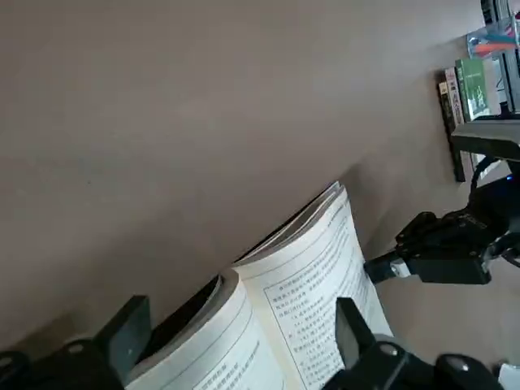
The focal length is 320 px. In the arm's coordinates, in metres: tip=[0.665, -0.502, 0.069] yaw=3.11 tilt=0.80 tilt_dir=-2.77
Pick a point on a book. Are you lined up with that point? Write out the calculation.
Book: at (262, 332)
Going straight down, the gripper lands at: (179, 289)
Offset right in the picture ≈ 0.055 m
Offset up in the picture ≈ -0.032 m
Picture right, in the arm's axes = (cos(yaw), sin(yaw)) = (cos(3.11), sin(3.11)) = (-1.000, 0.032)
Picture up, in the arm's axes = (-sin(yaw), cos(yaw)) = (-0.032, -1.000)
Move = offset right * picture right + offset up * picture up = 0.055 * (-1.000, 0.032) + (-0.032) * (-0.032, -1.000) = (-0.054, 0.034) m
New position = tip + move = (0.665, -0.502) + (-0.054, 0.034) = (0.611, -0.468) m
Distance to move = sqrt((-0.054)^2 + 0.034^2) = 0.064 m
Lined up (within 0.02 m)? 0.064 >= 0.02, so no
